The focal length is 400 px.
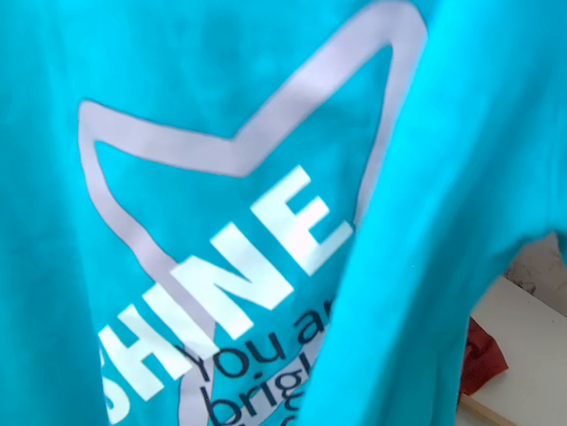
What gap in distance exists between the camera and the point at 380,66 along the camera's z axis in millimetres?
119

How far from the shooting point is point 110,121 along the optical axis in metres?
0.160

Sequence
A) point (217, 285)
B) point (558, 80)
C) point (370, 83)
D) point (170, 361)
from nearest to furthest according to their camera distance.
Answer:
point (558, 80), point (370, 83), point (217, 285), point (170, 361)

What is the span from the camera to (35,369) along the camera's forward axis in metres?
0.238

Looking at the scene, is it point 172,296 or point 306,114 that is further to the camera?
point 172,296

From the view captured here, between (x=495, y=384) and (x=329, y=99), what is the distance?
0.533 m

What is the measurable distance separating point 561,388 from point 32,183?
612mm

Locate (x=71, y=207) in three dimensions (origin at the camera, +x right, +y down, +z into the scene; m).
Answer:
(-0.084, -0.001, 0.200)

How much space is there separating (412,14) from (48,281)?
20.1 cm

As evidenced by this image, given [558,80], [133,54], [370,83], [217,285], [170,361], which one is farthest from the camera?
[170,361]

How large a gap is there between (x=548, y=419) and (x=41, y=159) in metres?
0.575

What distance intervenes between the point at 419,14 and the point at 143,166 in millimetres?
107

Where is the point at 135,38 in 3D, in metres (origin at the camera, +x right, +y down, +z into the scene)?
(-0.042, -0.050, 0.143)

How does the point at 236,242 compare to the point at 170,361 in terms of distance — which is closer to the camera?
the point at 236,242

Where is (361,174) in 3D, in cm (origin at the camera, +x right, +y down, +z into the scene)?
(2.8, -1.2, 13.6)

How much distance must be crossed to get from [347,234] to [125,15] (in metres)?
0.093

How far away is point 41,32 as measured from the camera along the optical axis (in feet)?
0.544

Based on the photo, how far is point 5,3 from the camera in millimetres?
169

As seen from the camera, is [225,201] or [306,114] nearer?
[306,114]

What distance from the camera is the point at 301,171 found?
0.142 metres

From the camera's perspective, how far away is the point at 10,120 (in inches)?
7.52

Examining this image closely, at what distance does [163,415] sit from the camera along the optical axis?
0.202 m

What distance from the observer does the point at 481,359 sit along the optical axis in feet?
1.670
